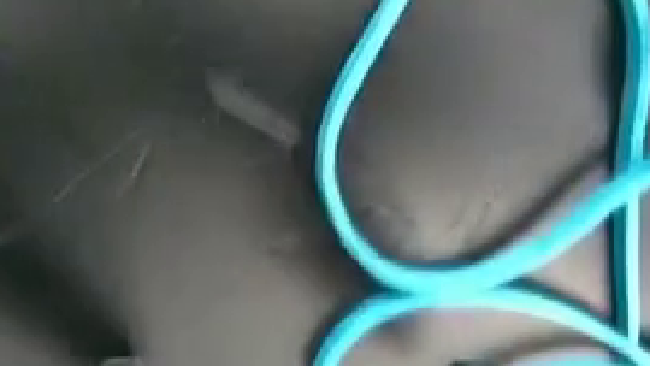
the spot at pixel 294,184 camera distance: 0.12 m
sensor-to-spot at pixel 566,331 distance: 0.15 m
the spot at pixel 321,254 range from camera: 0.13 m
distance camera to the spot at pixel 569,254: 0.14 m
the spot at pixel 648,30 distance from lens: 0.13 m
